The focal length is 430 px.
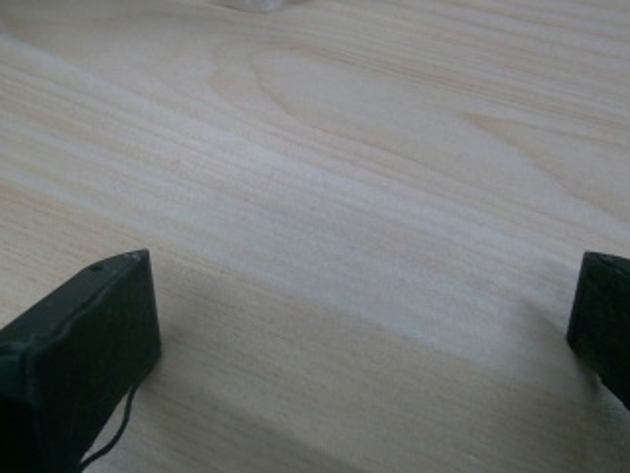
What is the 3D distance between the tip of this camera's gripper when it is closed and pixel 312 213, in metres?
0.017

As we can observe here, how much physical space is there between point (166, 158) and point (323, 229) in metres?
0.050

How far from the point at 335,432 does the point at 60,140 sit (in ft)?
0.366

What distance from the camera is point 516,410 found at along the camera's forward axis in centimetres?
9.0

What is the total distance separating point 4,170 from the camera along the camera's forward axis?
122mm

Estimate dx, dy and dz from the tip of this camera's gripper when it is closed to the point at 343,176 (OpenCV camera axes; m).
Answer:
(-0.003, -0.023, 0.006)

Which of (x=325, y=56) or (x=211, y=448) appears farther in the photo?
(x=325, y=56)

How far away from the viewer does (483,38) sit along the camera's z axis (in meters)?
0.143

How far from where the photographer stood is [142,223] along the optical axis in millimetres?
113

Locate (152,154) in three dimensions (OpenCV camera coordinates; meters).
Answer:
(-0.047, -0.023, 0.123)

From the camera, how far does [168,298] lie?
104mm

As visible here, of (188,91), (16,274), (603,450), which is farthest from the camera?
(188,91)

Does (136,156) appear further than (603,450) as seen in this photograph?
Yes

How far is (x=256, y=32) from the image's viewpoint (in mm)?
147

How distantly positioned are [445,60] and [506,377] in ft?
0.326

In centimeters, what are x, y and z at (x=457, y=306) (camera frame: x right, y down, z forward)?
(3.4, 1.7, 10.1)

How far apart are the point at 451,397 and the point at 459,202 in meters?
0.050

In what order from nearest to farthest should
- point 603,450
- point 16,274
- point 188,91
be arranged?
point 603,450
point 16,274
point 188,91

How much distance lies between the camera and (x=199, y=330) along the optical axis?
100mm

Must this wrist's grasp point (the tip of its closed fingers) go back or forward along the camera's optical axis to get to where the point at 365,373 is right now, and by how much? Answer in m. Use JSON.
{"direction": "back", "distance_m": 0.018}

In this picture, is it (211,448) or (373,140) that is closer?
(211,448)

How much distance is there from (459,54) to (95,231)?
0.123m

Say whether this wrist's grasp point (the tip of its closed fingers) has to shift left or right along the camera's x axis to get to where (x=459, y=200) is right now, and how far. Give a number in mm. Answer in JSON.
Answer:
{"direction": "right", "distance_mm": 28}

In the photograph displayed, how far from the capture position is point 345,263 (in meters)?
0.107

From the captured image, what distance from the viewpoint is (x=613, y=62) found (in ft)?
0.449

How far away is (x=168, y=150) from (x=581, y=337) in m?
0.114

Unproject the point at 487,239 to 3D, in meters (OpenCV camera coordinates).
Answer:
(0.044, 0.001, 0.109)
